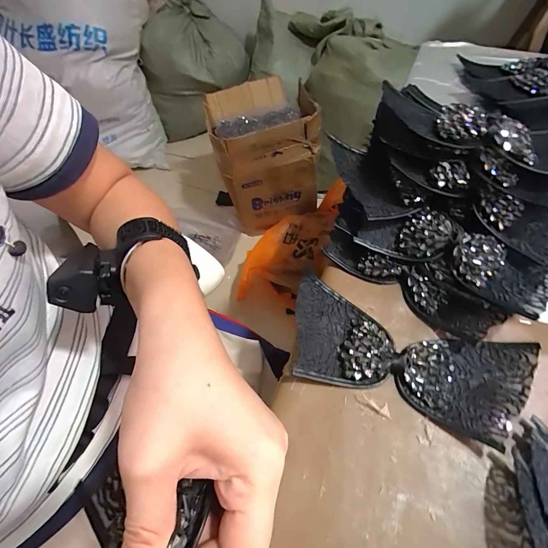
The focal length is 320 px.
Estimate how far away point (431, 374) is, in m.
0.273
